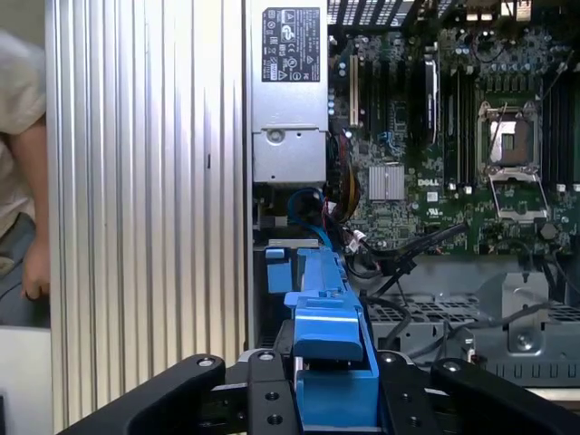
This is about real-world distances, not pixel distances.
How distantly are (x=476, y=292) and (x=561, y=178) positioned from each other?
0.593ft

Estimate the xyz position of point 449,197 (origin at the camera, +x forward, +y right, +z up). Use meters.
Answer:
(0.450, 0.200, 0.031)

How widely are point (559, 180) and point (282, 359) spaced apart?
48.1 cm

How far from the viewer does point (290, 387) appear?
0.308 ft

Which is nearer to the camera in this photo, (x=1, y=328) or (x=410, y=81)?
(x=410, y=81)

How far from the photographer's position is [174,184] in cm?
47.6

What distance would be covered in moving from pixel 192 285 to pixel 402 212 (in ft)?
0.953

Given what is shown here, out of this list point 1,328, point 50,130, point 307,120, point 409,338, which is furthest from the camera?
point 1,328

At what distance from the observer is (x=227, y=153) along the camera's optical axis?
18.76 inches

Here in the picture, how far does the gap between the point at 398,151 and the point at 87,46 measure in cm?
43.3

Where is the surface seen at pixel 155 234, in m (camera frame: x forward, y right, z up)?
(0.478, -0.181, -0.017)

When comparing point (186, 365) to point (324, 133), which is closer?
point (186, 365)

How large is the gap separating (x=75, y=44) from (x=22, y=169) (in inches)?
11.23

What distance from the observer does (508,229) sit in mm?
450

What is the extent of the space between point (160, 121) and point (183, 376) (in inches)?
17.27

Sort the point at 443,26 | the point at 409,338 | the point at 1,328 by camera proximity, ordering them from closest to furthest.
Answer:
the point at 409,338 → the point at 443,26 → the point at 1,328

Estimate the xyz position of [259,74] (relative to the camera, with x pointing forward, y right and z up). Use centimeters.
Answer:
(30.4, -2.6, 12.5)

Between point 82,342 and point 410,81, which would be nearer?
point 410,81

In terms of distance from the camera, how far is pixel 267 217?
1.118 feet

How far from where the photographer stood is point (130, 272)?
478mm

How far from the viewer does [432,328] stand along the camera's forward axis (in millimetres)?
377

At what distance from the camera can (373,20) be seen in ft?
1.378

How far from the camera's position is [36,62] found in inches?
21.13
